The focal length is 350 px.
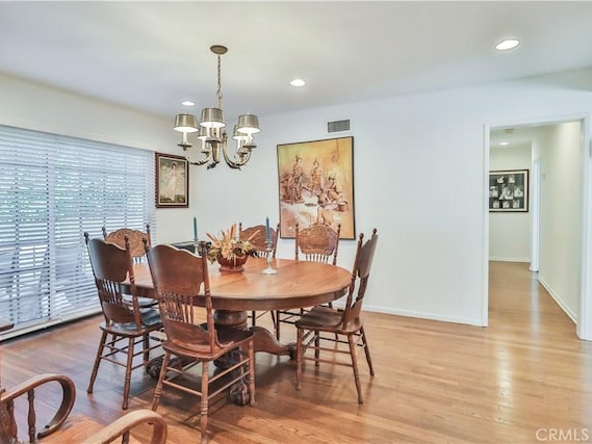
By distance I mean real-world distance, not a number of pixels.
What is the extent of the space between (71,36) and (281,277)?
7.61 feet

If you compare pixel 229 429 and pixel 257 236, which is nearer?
pixel 229 429

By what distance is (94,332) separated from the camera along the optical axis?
369 cm

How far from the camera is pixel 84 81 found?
3.51 meters

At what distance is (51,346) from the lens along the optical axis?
3.28 meters

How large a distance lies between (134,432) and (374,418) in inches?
56.3

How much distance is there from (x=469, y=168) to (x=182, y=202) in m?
3.90

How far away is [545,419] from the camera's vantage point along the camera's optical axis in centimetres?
208

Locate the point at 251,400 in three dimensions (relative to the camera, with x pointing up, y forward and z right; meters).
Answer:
(-1.15, 2.28, -0.29)

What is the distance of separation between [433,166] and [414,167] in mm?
202

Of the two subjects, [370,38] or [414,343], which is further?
[414,343]

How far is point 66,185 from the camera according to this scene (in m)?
3.92

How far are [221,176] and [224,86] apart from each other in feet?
6.04

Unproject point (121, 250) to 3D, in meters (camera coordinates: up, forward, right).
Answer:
(-0.17, 2.21, -1.09)

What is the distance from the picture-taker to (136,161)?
186 inches

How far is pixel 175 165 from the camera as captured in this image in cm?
519

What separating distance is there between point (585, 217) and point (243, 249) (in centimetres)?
318

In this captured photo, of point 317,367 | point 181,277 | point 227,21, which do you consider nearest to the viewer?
point 181,277

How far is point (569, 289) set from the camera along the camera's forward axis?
4.08 meters

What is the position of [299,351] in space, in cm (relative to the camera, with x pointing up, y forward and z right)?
(-90, 244, 2)

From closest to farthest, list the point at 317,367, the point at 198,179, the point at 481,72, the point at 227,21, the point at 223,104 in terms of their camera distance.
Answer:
the point at 227,21
the point at 317,367
the point at 481,72
the point at 223,104
the point at 198,179

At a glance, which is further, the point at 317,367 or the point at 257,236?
the point at 257,236

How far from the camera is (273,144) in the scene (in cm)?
487
